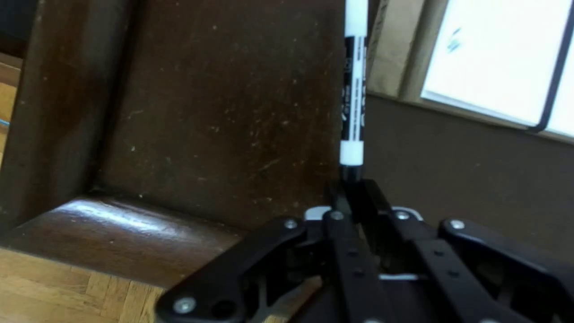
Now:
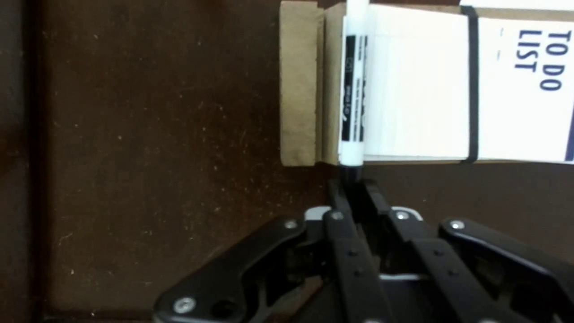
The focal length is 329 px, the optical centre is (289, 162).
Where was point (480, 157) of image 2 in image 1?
[548, 127]
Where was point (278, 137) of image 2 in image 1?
hidden
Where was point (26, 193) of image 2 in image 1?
[114, 57]
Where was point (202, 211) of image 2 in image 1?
[270, 121]
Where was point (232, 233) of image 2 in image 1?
[293, 150]
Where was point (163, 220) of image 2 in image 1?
[232, 120]
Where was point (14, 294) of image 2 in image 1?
[78, 152]
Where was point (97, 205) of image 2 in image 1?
[174, 89]
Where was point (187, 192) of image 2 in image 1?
[262, 99]
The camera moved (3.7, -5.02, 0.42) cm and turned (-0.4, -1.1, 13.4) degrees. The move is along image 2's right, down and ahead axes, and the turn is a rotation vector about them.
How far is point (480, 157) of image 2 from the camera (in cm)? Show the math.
Same point in image 1: (548, 127)
Lens distortion: small
Corrected for the turn = (548, 127) rotated by (0.4, 1.1, -13.4) degrees = (543, 63)
Disparity in y = 63 − 157 = -94 px
Pixels from centre = 63 − 162 = -99 px
Depth = (focal length × move down − pixels from centre × move ahead) / disparity = (329 × (-5.02) − (-99) × 0.42) / (-94) = (-1651.58 − (-41.58)) / (-94) = -1610 / (-94) = 17.1 cm
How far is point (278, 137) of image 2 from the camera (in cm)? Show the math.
Same point in image 1: hidden, so can't triangulate
Estimated depth ≈ 18.5 cm
